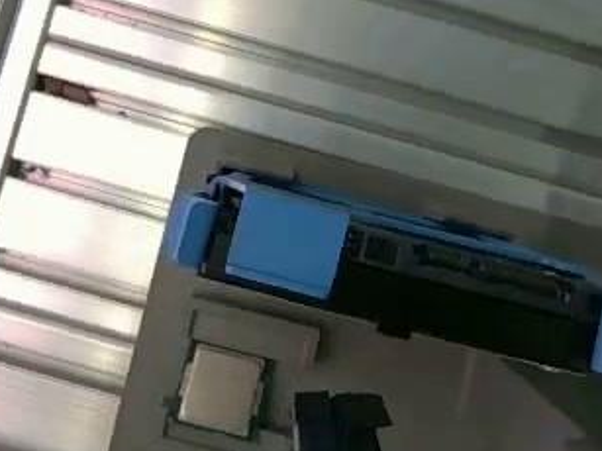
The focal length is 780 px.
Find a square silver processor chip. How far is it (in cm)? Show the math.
Pixel: (220, 391)
Endpoints: (182, 380), (258, 399)
Apparent size = √((258 − 182)² + (399 − 380)²) = 78 px
True size ≈ 3.3 cm
Depth = focal length × true size / apparent size = 780 × 3.3 / 78 = 33.0 cm
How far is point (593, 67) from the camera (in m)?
0.352
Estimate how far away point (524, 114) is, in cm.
35.1
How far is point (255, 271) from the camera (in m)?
0.187
